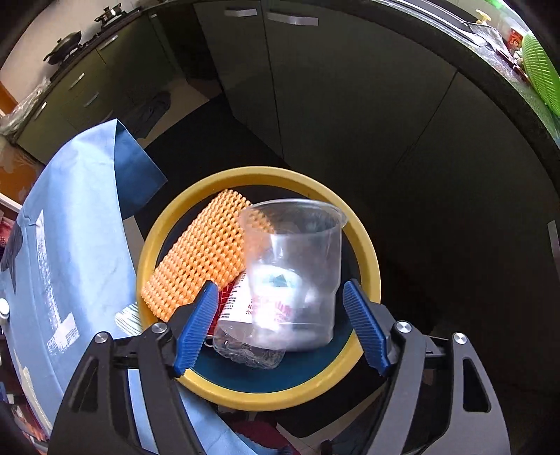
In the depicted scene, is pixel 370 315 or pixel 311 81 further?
pixel 311 81

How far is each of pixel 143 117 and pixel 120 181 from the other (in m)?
1.319

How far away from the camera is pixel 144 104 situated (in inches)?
50.49

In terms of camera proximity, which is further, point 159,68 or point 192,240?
point 159,68

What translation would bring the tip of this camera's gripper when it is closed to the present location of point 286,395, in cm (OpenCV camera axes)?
(0.7, 10.4, 1.5)

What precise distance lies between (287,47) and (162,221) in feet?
1.368

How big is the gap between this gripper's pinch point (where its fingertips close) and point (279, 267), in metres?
0.030

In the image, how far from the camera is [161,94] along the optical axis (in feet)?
4.268

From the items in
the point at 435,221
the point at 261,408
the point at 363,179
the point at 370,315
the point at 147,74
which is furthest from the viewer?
the point at 147,74

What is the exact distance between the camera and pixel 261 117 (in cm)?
73.8

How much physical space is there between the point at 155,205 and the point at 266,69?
84.3cm

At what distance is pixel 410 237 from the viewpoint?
18.32 inches

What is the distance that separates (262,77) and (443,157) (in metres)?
0.513

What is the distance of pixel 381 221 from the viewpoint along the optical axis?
54.5 cm

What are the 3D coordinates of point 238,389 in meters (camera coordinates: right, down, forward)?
(-0.036, 0.150, 0.161)

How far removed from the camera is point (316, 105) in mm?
429

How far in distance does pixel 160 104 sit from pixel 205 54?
0.819 metres

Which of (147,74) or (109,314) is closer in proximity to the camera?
(109,314)

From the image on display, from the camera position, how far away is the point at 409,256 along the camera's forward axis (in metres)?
0.522

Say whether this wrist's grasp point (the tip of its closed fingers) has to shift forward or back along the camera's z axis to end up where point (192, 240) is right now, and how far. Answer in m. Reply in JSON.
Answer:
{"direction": "forward", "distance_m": 0.064}

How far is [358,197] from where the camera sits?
0.578 meters

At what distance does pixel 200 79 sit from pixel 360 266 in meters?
1.367

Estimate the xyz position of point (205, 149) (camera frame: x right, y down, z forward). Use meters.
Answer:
(-0.373, -0.421, 1.023)

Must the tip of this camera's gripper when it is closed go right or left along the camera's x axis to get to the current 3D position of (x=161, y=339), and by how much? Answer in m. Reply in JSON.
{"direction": "left", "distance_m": 0.043}

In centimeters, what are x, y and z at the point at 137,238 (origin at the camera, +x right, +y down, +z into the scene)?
(-73.9, 4.2, 97.3)

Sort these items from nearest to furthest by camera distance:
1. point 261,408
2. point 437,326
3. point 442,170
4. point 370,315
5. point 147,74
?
point 370,315, point 261,408, point 442,170, point 437,326, point 147,74

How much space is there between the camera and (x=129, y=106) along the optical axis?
46.55 inches
